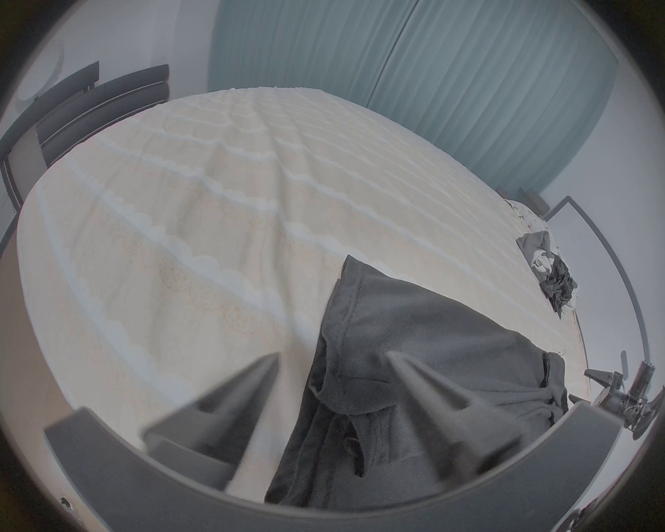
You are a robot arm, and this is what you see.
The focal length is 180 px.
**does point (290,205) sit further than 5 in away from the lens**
Yes

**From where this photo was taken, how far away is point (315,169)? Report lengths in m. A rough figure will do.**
0.23

